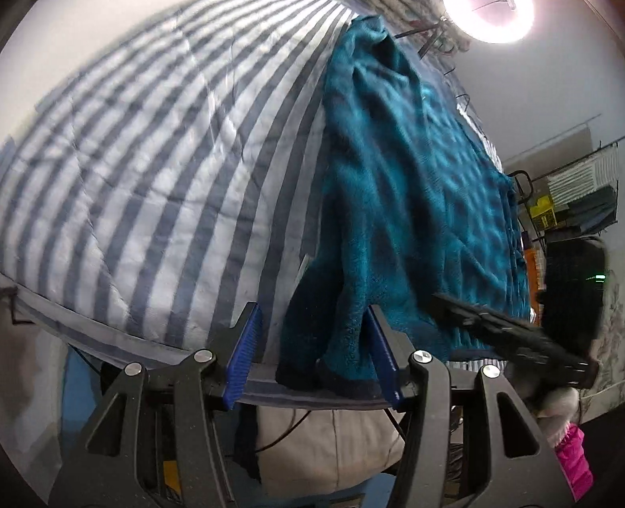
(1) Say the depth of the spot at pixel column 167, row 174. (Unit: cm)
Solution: 11.5
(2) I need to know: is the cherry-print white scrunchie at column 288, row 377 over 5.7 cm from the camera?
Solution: no cherry-print white scrunchie in view
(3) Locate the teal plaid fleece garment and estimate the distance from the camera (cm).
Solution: column 410, row 187, 18.9 cm
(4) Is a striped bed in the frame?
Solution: yes
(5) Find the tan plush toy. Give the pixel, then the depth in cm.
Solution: not in the image
